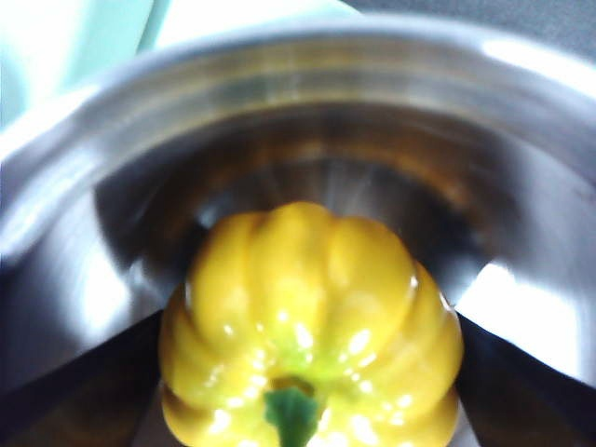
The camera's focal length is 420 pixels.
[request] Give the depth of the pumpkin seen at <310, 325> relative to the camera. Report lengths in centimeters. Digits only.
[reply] 7.9
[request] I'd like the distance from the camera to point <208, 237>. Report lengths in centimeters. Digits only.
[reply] 9.7
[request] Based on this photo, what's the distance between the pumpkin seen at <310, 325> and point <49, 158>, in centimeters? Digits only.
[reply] 11.2
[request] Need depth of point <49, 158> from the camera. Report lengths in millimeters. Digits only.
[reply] 140
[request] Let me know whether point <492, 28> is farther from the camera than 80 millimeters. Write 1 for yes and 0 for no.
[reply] 1
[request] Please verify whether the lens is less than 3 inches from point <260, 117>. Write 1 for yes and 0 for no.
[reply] 0
